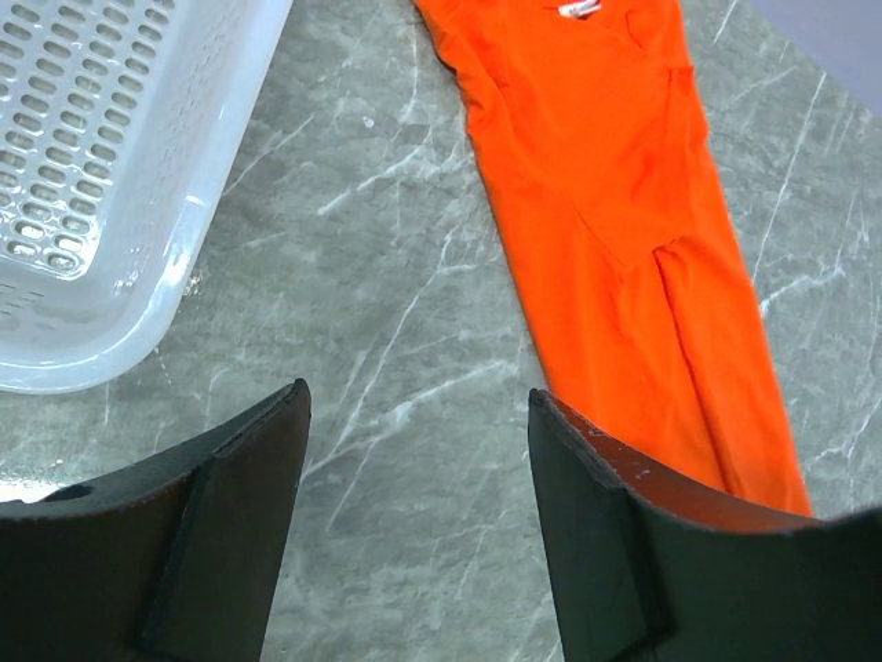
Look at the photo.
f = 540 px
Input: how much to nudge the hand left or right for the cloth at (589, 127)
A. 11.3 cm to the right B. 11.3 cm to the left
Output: A. 11.3 cm to the right
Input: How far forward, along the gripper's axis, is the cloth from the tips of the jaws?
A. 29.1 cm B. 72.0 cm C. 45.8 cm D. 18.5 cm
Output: A. 29.1 cm
